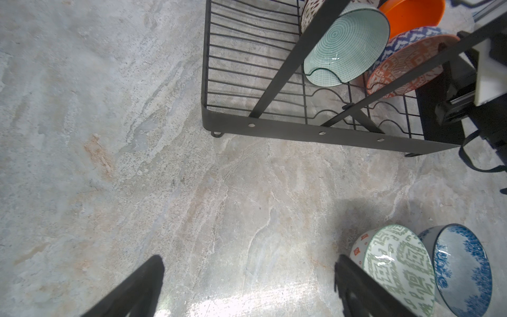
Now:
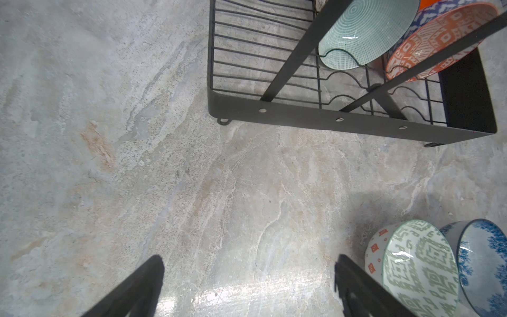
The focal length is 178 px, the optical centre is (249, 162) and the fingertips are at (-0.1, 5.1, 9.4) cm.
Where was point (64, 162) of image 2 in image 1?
[67, 171]
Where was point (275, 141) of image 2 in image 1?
[265, 152]
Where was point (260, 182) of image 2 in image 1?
[251, 190]
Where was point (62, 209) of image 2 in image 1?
[64, 216]
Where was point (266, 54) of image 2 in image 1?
[256, 72]
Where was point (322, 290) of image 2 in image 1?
[309, 292]
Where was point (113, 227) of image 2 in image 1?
[111, 233]
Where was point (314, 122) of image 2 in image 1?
[298, 135]
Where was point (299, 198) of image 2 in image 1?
[287, 205]
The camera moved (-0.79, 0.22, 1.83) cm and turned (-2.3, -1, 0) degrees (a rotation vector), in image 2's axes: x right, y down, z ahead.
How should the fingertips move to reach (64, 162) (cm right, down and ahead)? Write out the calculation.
Same point in image 1: (67, 171)
Lens distortion: small
Without the rotation = (67, 171) rotated by (2.3, 1, 0) degrees = (73, 164)
Disparity in x = 73 - 64 = 9 px, too small to triangulate
Depth by eye: about 18.8 cm
Right of the camera = (x - centre x) * depth / focal length = (64 - 249) * 18.8 / 178 = -19.5 cm
Down from the camera = (y - centre y) * depth / focal length = (162 - 162) * 18.8 / 178 = 0.0 cm
From the fingertips = (right, down, depth) - fingertips = (-19.5, 0.0, 18.8) - (-0.1, 5.1, 9.4) = (-19.4, -5.1, 9.4) cm
Between the fingers? no
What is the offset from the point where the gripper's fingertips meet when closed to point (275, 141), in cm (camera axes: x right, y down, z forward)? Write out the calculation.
Same point in image 1: (265, 152)
Lens distortion: small
Without the rotation = (265, 152) rotated by (2.3, 1, 0) degrees = (268, 145)
Disparity in x = 268 - 275 = -7 px, too small to triangulate
Depth by eye: about 25.0 cm
Right of the camera: about 3.6 cm
Down from the camera: about -2.7 cm
From the fingertips = (right, down, depth) - fingertips = (3.6, -2.7, 25.0) - (-0.1, 5.1, 9.4) = (3.7, -7.8, 15.6) cm
Between the fingers? no
